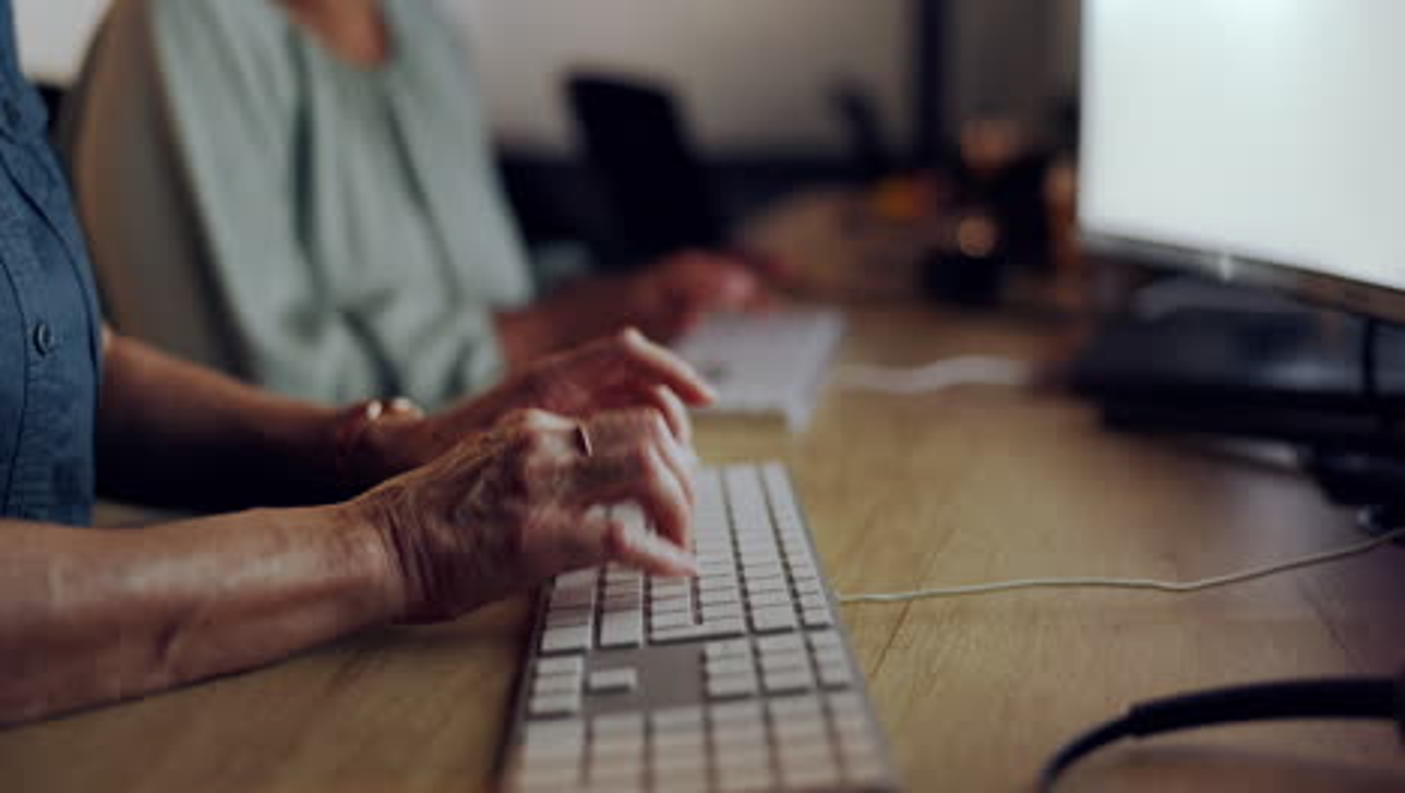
Need depth of the white cable on desk near (x=935, y=373) from the camera. Measure in m. Reply in plain English.
The white cable on desk near (x=935, y=373) sits about 1.47 metres away.
Let me check the distance from the white cable on desk near (x=935, y=373) to the white computer keyboard near (x=767, y=361). Measure in m. Reply in plain English.
It's about 0.14 metres.
So how far away from us is the white computer keyboard near (x=767, y=361) in this picture? Measure in m. Reply in plain English.
Approximately 1.45 metres.
